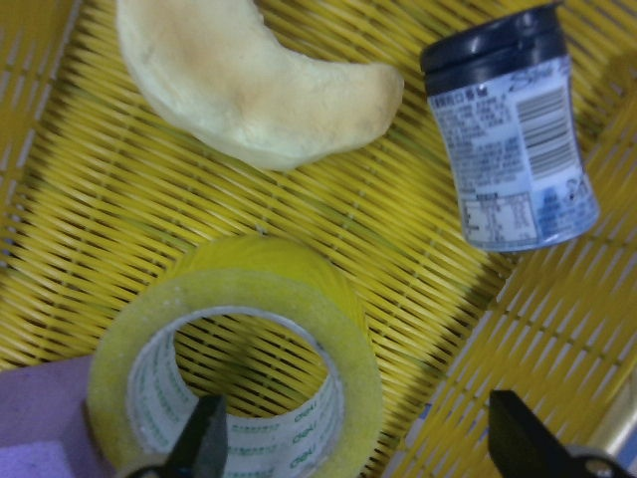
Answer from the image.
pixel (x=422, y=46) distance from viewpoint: 19 cm
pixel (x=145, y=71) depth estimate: 15 cm
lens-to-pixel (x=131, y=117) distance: 19 cm
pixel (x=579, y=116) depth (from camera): 20 cm
